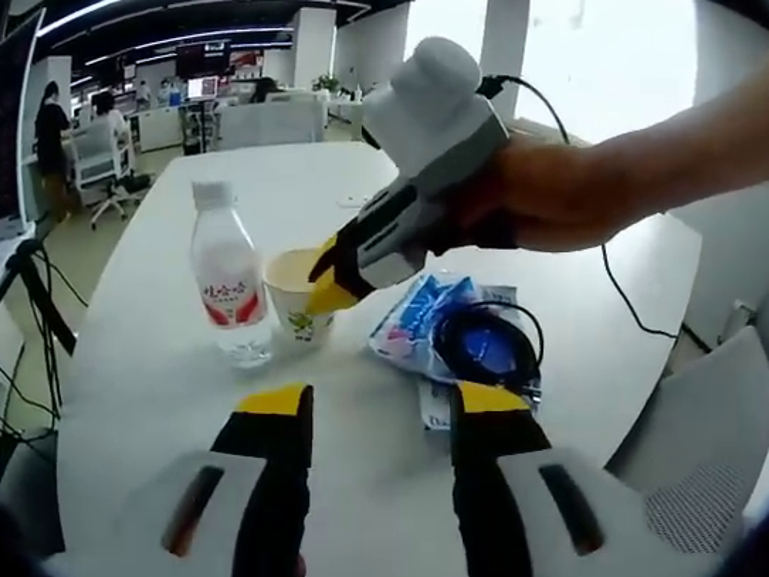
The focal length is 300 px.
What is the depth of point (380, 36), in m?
4.336
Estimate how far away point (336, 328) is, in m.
0.306
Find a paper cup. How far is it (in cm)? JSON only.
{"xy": [295, 294], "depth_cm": 23.1}
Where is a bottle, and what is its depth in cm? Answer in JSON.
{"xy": [223, 254], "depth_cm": 18.4}
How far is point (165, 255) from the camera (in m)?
0.371
